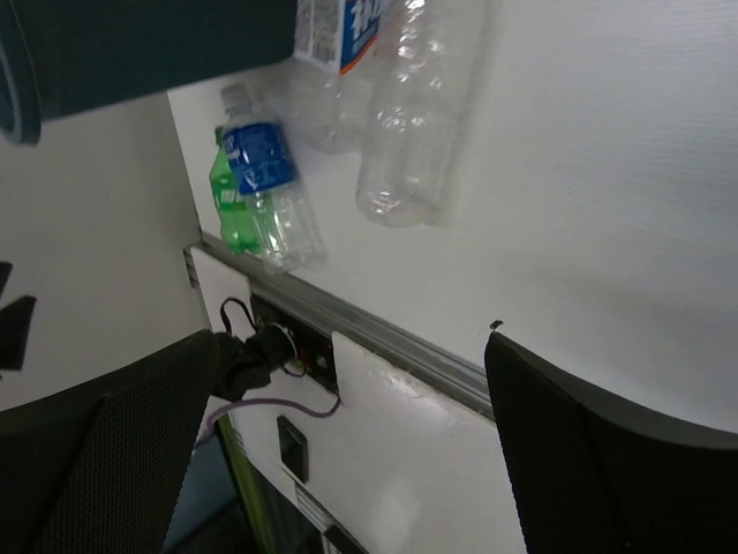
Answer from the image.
(1) which is deeper the green bottle seen at 239,236 or the blue label seen at 260,161
A) the blue label
B) the green bottle
Solution: B
(2) Give me the width of the blue label seen at 260,161, please.
A) 6 cm
B) 10 cm
C) 4 cm
Solution: A
